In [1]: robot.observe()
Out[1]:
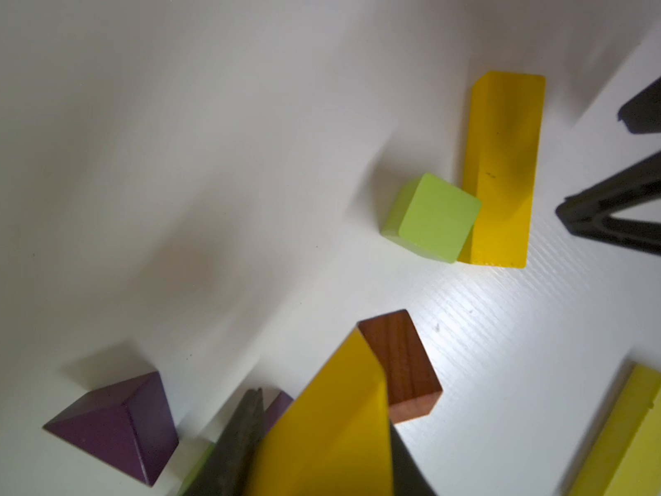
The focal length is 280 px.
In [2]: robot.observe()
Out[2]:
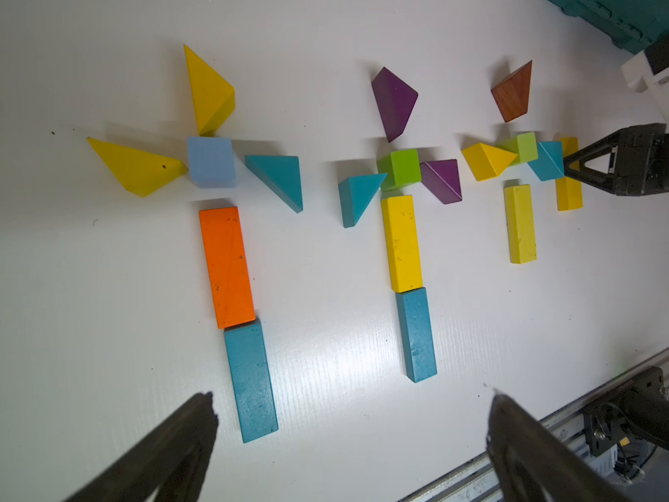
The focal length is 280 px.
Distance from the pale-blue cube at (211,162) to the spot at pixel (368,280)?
about 168mm
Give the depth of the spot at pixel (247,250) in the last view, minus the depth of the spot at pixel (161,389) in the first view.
100mm
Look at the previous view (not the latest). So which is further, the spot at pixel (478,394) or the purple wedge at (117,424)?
the spot at pixel (478,394)
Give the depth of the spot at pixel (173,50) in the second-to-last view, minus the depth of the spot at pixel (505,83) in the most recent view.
-175mm
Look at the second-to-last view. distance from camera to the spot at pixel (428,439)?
about 164mm
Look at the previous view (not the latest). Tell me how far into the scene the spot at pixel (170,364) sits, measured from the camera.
about 148mm
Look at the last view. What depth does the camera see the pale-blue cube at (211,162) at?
about 210mm
